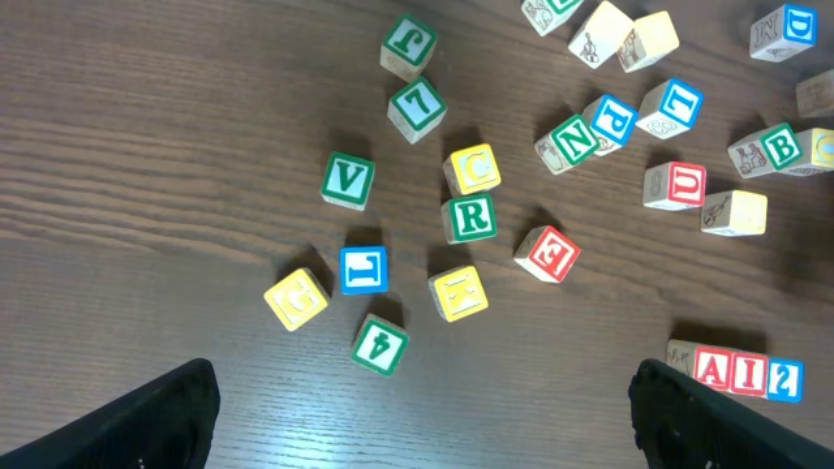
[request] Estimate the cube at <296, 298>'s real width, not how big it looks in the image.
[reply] Just about 1.3 inches.
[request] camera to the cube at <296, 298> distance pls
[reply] 10.7 inches.
